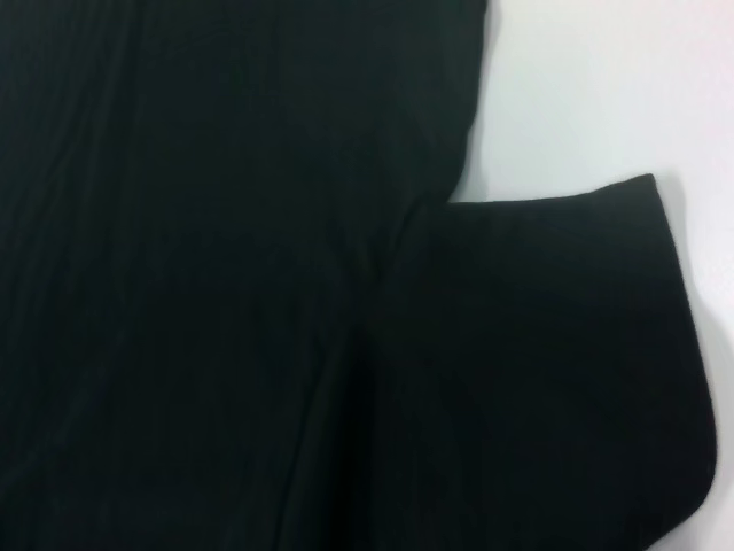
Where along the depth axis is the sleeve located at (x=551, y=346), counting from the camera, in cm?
22.6cm
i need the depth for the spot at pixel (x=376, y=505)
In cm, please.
23.3cm
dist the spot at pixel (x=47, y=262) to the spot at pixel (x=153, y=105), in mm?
101mm
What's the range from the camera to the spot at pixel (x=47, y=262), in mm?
365mm
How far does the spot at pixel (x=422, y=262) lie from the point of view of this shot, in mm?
260mm
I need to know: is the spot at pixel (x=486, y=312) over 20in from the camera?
nope
